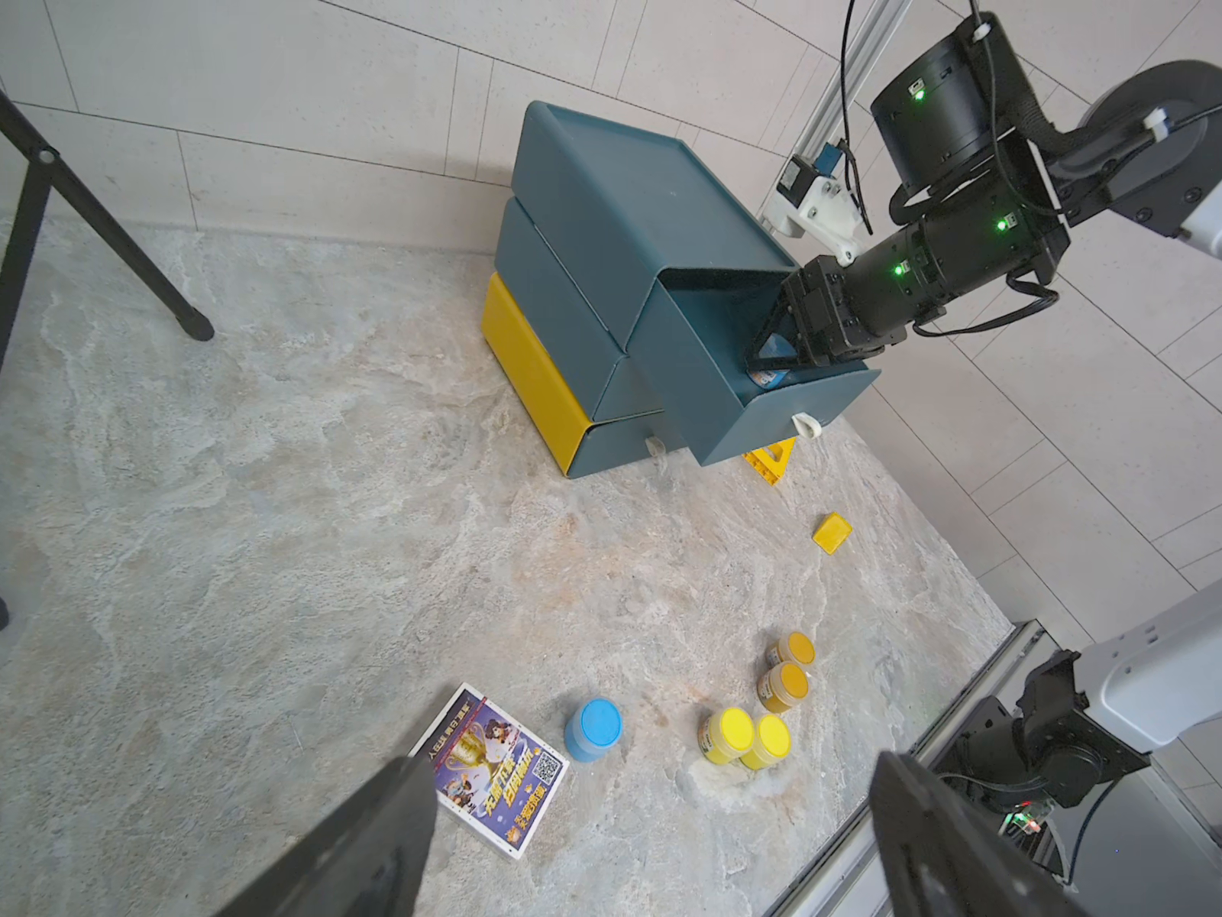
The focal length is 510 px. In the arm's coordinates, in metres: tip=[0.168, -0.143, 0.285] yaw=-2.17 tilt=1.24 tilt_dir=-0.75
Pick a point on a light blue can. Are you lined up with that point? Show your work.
Light blue can: at (593, 730)
Where the gripper would land if lowered vertically: (451, 898)
Gap right in the image ≈ 0.062 m
Gap up in the image ≈ 0.080 m
Image right, in the arm's axes = (cos(yaw), sin(yaw)) = (cos(-2.17), sin(-2.17)) = (-0.564, -0.826)
Image up, in the arm's axes = (-sin(yaw), cos(yaw)) = (0.826, -0.564)
Move = gap right * image right + gap up * image up = 0.062 * (-0.564, -0.826) + 0.080 * (0.826, -0.564) = (0.031, -0.096) m
Goal = tip + move = (0.168, -0.143) + (0.031, -0.096) = (0.199, -0.239) m
Distance to move = sqrt(0.031^2 + (-0.096)^2) = 0.101 m
Lined up (within 0.02 m)? 0.101 >= 0.02, so no
